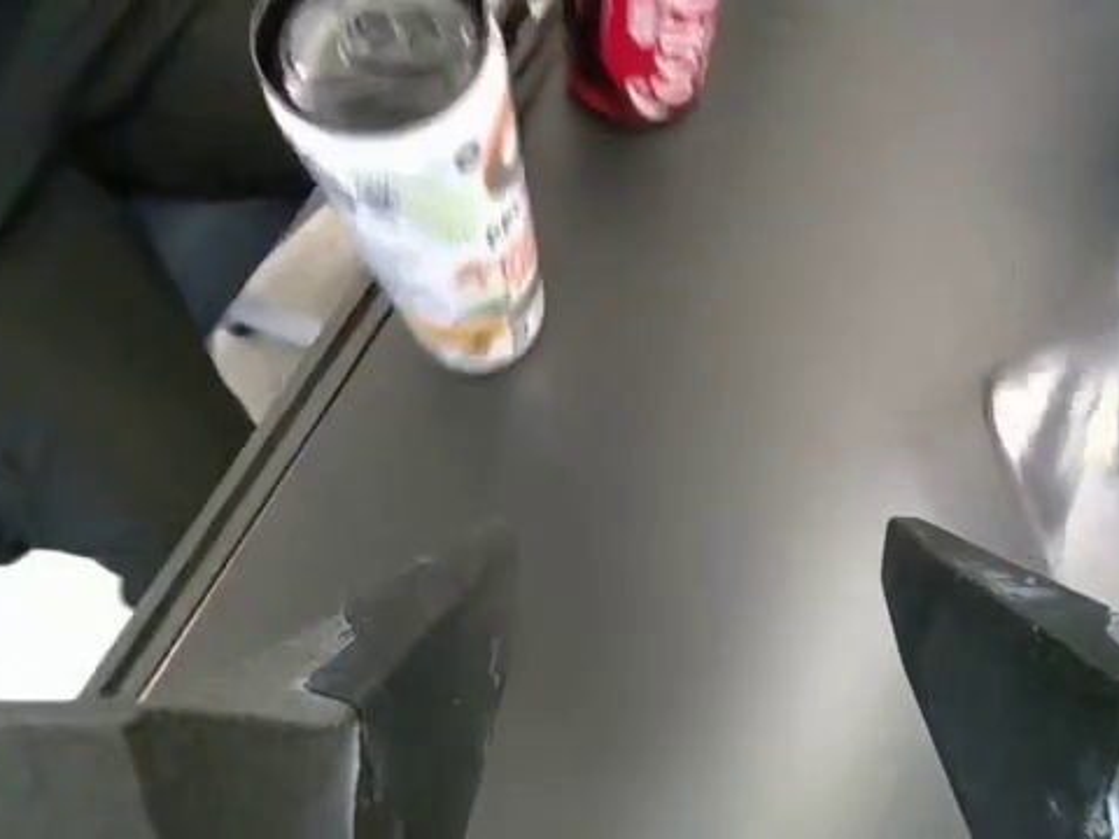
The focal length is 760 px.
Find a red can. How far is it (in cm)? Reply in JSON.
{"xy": [642, 47], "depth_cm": 30.0}
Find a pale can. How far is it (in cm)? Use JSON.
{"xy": [413, 182], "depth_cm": 18.3}
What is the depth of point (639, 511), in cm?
30.4
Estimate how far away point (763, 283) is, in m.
0.331
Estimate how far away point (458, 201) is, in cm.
19.4
